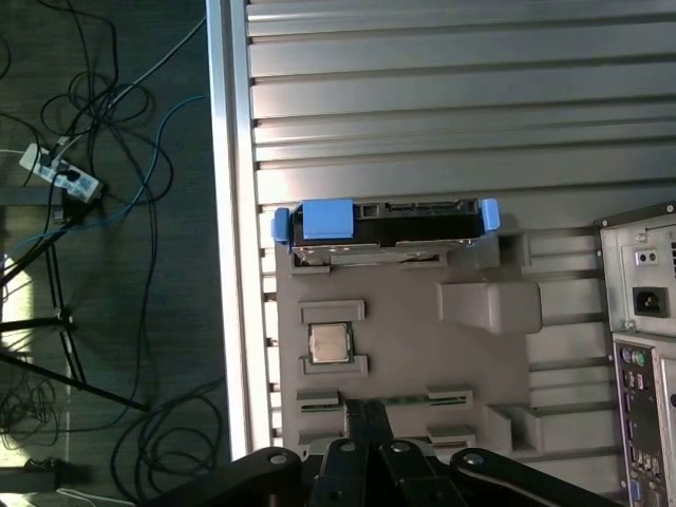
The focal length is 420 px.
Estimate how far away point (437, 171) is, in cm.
38.3
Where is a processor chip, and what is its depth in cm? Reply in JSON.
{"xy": [330, 338], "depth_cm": 35.6}
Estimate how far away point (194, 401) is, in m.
1.18
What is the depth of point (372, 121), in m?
0.39
